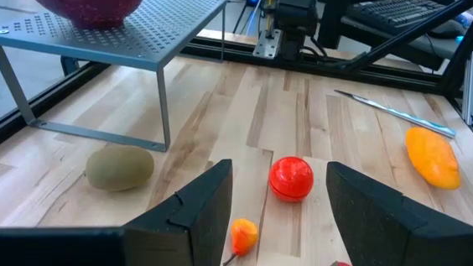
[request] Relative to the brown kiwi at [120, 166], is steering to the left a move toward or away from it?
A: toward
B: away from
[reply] A: toward
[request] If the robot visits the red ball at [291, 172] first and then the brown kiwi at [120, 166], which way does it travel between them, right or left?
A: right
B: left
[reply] B: left
